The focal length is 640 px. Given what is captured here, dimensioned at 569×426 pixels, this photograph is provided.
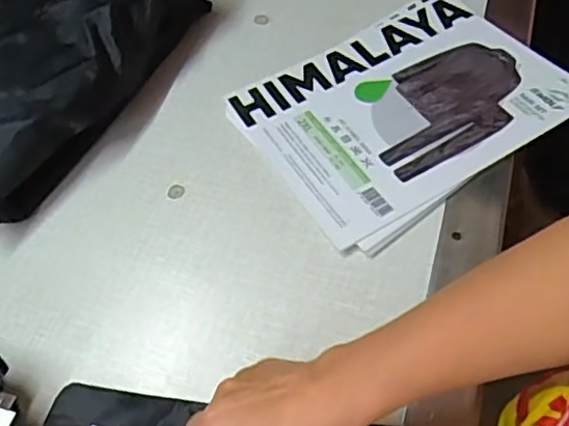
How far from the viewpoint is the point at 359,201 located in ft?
1.816

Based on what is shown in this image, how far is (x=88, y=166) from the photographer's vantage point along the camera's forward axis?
610 mm

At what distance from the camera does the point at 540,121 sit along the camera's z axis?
58.5 cm

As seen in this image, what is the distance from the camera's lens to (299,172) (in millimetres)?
581

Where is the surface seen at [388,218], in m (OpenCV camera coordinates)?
(0.089, 0.004, 0.545)

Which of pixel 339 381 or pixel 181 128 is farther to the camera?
pixel 181 128

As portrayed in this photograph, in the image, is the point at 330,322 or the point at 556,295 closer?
the point at 556,295

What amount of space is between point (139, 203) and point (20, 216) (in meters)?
0.102

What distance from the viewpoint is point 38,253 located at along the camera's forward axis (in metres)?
0.560

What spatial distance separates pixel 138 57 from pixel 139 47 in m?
0.010

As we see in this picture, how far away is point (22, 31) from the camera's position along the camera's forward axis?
60.0 cm

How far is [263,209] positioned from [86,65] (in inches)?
8.26

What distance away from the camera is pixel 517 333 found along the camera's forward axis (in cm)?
35.3

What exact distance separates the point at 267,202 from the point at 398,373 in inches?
9.52

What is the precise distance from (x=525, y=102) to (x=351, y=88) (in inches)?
6.57

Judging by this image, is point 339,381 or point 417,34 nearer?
point 339,381

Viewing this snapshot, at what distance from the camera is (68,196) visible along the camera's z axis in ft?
1.939

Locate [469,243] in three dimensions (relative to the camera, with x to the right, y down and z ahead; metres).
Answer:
(0.156, 0.025, 0.536)

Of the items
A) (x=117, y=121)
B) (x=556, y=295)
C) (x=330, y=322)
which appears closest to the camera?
(x=556, y=295)

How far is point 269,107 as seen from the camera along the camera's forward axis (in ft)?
2.040

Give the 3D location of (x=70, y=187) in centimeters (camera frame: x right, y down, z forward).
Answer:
(-19.9, -2.5, 59.6)

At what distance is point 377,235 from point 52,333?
10.84 inches

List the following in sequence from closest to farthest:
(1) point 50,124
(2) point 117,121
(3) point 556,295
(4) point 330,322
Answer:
(3) point 556,295 < (4) point 330,322 < (1) point 50,124 < (2) point 117,121
